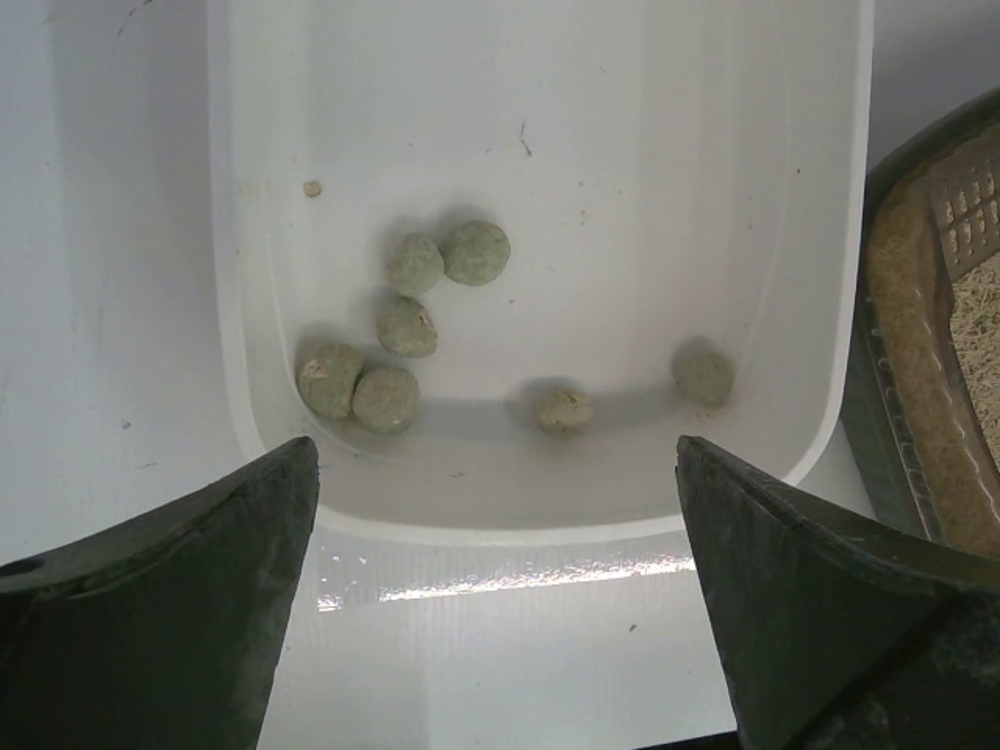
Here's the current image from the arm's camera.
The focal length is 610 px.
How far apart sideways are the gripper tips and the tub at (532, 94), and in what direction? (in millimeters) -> right by 18 millimeters
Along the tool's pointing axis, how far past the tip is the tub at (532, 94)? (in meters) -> 0.23 meters
